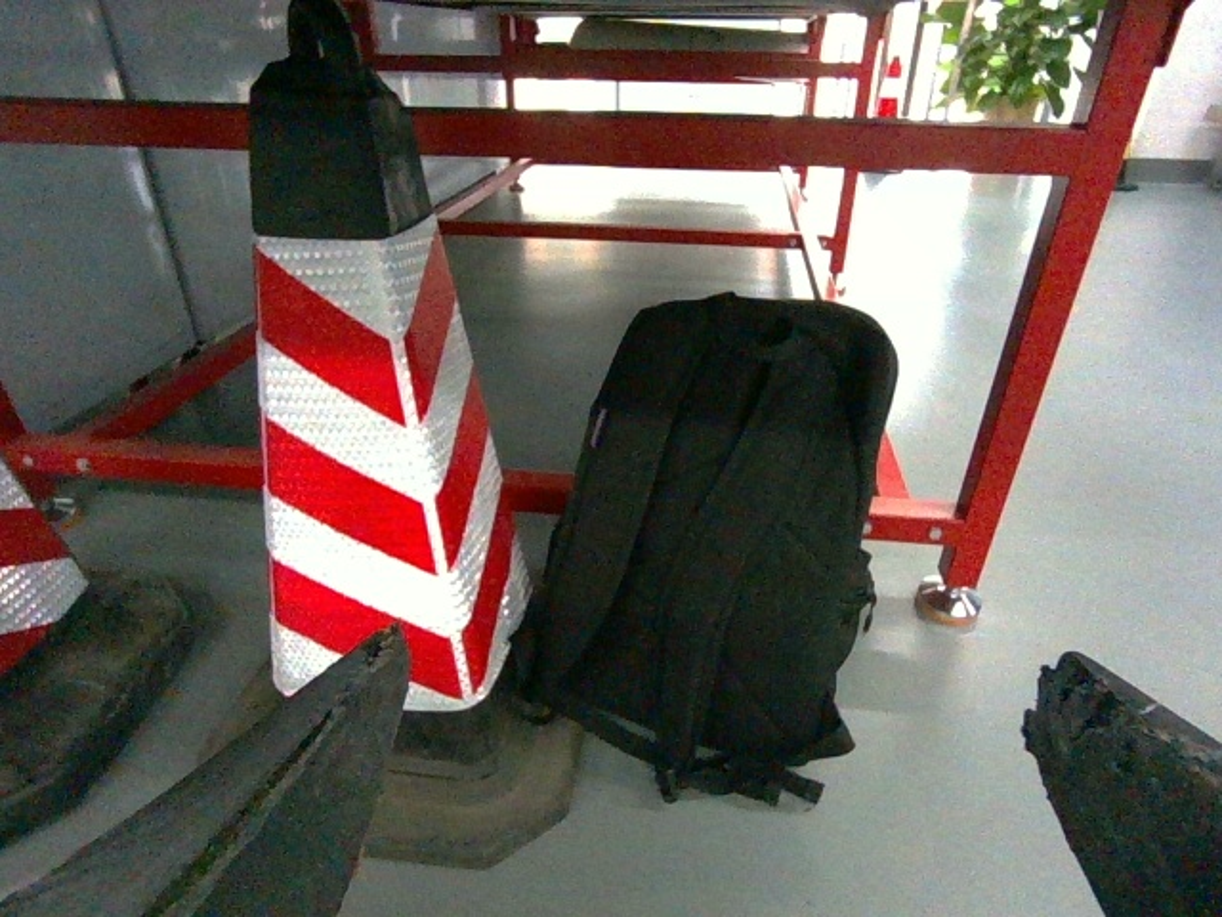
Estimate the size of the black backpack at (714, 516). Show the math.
Real span ≈ 47.5 cm
Edge pixels: (670, 801), (748, 299)
Span in the image = sqrt((748 - 670)^2 + (801 - 299)^2) = 508 px
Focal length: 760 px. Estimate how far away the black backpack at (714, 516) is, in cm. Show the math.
Distance from the camera = focal length * real span / span in the image = 760 * 47.5 / 508 = 71.1 cm
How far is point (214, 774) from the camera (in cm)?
7.2
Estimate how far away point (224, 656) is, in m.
0.891
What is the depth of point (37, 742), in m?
0.708
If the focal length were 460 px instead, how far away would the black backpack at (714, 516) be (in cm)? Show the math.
Distance from the camera = focal length * real span / span in the image = 460 * 47.5 / 508 = 43.0 cm
